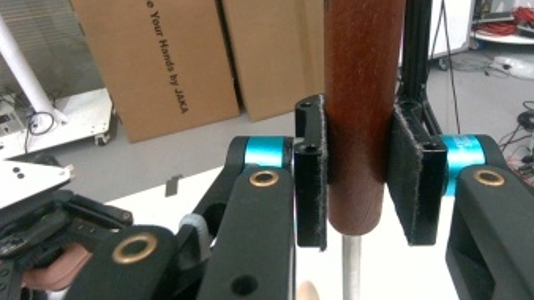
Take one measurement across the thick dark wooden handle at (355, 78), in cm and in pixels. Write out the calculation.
Real size ~ 1.8 cm
Edge pixels: (326, 78), (395, 78)
Size in pixels = 395 - 326 = 69 px
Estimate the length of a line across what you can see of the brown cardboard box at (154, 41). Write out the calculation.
Real size ~ 60.3 cm
Edge pixels: (94, 54), (220, 28)
Size in pixels = sqrt((220 - 94)**2 + (54 - 28)**2) = 129 px
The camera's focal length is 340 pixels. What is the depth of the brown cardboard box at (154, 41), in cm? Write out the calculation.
Depth = focal length * real size / size in pixels = 340 * 60.3 / 129 = 158.9 cm
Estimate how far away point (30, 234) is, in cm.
26.4
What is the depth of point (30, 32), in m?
2.208
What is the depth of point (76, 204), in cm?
29.5
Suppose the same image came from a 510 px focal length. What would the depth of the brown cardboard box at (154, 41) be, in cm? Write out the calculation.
Depth = focal length * real size / size in pixels = 510 * 60.3 / 129 = 238.4 cm
